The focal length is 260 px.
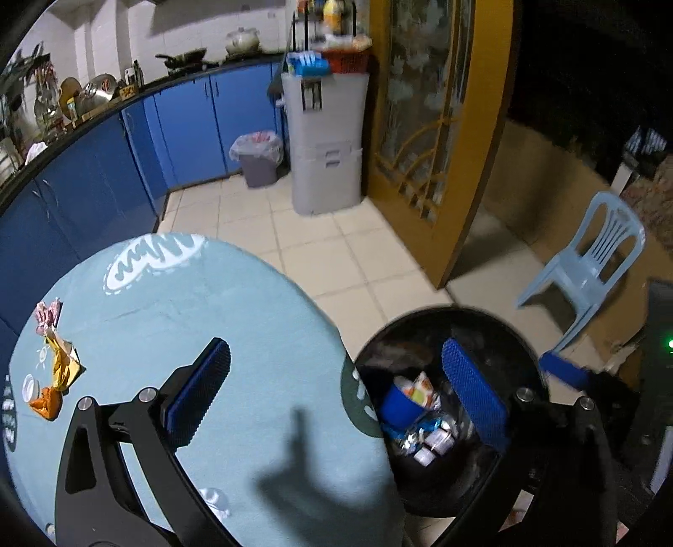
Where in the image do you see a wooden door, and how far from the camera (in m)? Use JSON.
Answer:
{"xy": [441, 147], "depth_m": 0.725}

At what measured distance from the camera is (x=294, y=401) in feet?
0.566

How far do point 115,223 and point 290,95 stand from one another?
3.007 feet

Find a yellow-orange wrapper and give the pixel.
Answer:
(61, 370)

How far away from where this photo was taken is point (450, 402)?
0.379 meters

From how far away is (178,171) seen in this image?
143.0 centimetres

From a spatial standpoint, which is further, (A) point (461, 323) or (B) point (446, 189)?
(B) point (446, 189)

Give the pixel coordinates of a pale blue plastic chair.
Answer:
[589,269]

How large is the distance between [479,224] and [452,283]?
508 mm

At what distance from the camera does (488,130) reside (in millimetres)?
511

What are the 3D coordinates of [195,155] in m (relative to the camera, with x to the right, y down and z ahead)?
(-0.918, -0.754, 1.401)

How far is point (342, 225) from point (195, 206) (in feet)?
3.038

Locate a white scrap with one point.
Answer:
[214,503]

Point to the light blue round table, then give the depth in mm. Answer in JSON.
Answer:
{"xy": [210, 303], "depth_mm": 229}

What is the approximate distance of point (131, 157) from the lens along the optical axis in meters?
0.936

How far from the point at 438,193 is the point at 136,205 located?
1399 millimetres

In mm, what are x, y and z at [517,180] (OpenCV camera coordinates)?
(1026, -509, 1135)

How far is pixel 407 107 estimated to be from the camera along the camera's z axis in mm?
822

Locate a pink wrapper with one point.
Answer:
(47,314)

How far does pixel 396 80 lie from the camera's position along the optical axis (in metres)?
0.814

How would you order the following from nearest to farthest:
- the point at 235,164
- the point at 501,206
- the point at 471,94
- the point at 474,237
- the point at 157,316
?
the point at 157,316
the point at 471,94
the point at 474,237
the point at 501,206
the point at 235,164

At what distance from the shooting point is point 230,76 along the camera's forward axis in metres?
1.106
